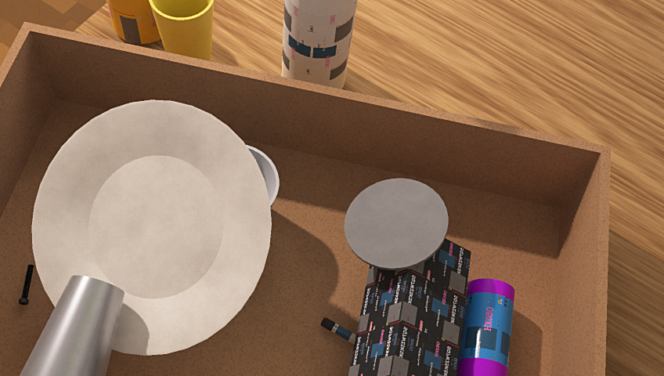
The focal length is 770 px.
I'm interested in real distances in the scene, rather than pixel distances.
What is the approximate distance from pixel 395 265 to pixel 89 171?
0.30 metres

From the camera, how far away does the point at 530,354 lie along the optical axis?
30.40 inches

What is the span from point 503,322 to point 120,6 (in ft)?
1.77

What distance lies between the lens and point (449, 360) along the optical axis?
694 mm

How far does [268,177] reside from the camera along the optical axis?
0.78 meters

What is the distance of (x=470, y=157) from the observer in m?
0.81

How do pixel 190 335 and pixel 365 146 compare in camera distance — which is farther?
pixel 365 146

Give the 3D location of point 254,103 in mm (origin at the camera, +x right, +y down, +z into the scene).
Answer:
(-80, -88, 802)

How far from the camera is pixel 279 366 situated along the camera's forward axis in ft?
2.45

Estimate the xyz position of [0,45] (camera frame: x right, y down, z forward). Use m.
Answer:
(-0.720, -0.310, 1.674)

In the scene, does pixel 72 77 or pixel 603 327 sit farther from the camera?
pixel 72 77

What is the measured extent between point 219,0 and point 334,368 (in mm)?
489

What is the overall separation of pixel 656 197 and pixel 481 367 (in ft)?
1.06

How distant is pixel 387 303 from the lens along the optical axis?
2.330 feet

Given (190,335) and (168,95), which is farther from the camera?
(168,95)

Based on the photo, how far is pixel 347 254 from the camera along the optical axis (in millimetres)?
810

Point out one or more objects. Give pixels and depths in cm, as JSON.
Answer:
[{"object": "plate", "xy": [156, 221], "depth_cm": 71.2}, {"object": "bolt", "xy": [27, 286], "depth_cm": 75.7}, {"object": "cup", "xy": [185, 30], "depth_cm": 81.9}, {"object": "coaster", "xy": [396, 224], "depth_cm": 72.7}]

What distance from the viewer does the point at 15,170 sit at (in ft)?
2.65
